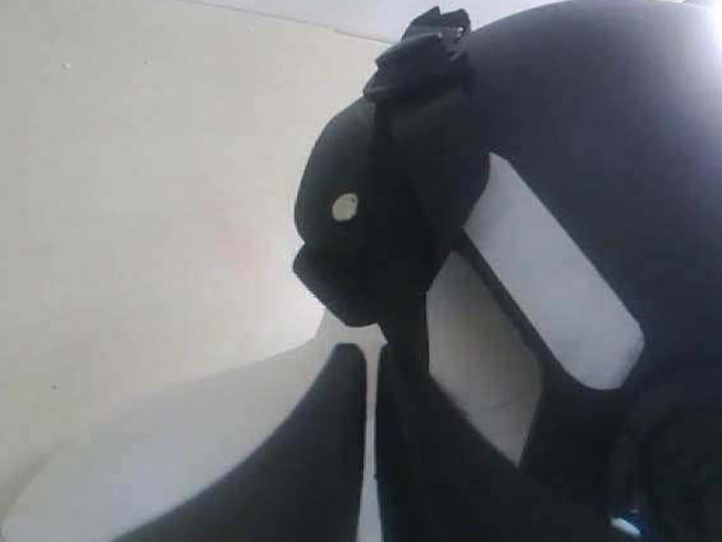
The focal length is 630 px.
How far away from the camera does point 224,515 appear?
0.062m

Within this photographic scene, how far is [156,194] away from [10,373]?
0.195m

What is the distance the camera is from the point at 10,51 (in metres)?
0.484

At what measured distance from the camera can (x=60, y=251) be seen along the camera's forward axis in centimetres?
43.2

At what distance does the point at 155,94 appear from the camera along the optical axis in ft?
1.907

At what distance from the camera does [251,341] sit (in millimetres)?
515

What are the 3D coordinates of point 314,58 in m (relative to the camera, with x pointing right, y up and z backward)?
(-0.064, 0.290, -0.853)

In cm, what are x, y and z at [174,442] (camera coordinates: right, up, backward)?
(-11.9, -11.0, -41.3)

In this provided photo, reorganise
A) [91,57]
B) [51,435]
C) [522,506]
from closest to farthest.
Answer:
[522,506], [51,435], [91,57]

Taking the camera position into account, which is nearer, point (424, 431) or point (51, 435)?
point (424, 431)

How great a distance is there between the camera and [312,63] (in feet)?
2.759

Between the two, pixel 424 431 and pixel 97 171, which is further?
pixel 97 171

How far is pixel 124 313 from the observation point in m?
0.444

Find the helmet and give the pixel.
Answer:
(634, 164)

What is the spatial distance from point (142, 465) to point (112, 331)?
0.305 ft

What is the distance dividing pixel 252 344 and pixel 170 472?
135mm

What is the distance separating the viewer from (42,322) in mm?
399

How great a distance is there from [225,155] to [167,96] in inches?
2.92
